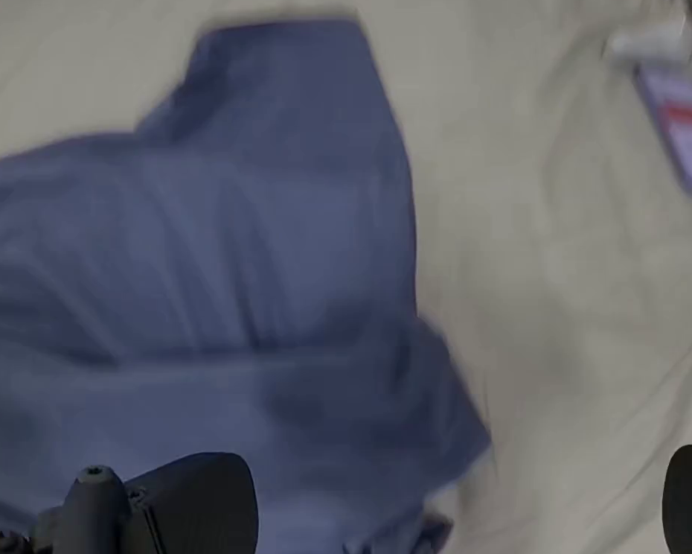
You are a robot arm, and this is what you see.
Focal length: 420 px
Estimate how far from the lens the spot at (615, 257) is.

9.6 inches.

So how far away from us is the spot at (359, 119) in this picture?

That's 11.8 inches.

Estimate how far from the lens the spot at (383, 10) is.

I'd estimate 15.5 inches.

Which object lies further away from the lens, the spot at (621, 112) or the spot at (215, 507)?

The spot at (621, 112).

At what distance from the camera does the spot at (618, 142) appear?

11.3 inches from the camera.

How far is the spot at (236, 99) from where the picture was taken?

About 12.2 inches.

